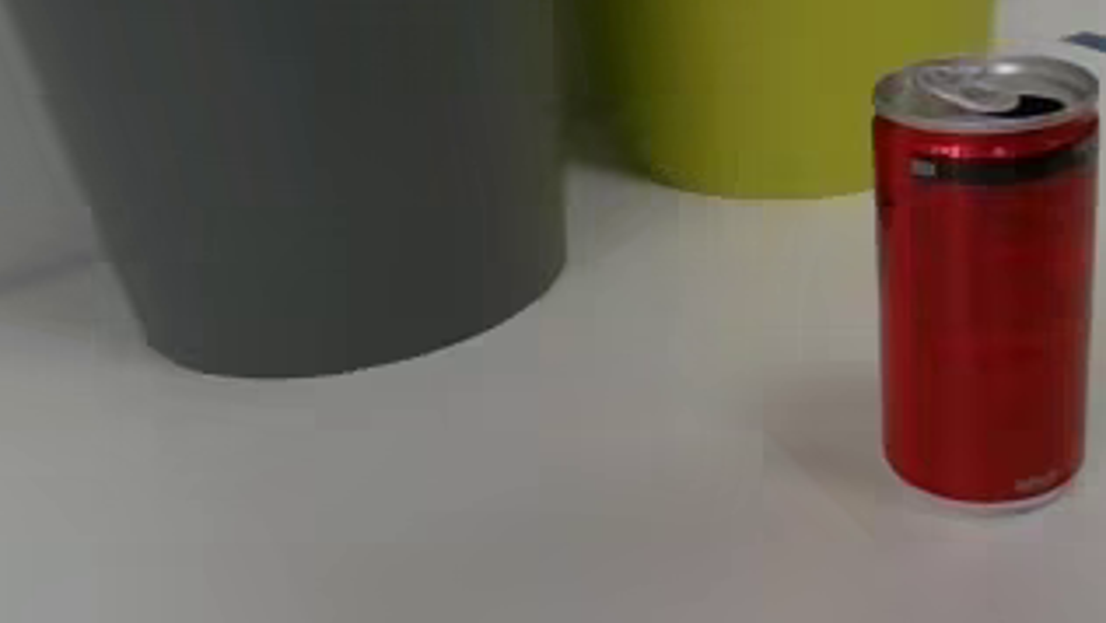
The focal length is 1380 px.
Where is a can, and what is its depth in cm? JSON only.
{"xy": [985, 197], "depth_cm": 30.5}
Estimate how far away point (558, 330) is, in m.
0.458
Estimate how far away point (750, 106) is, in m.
0.527
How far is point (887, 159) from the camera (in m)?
0.316
